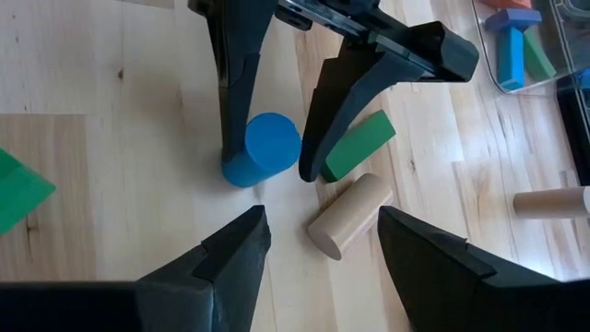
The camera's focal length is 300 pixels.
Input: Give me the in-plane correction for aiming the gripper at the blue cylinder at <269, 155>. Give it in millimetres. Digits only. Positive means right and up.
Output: [-26, 10]
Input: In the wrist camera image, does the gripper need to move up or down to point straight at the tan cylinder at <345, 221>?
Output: down
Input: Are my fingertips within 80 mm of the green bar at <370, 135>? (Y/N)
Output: N
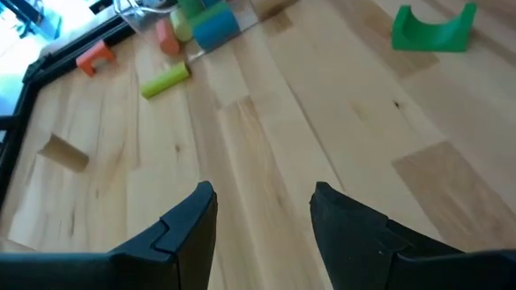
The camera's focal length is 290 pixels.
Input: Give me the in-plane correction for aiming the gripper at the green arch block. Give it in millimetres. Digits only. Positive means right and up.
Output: [166, 65]
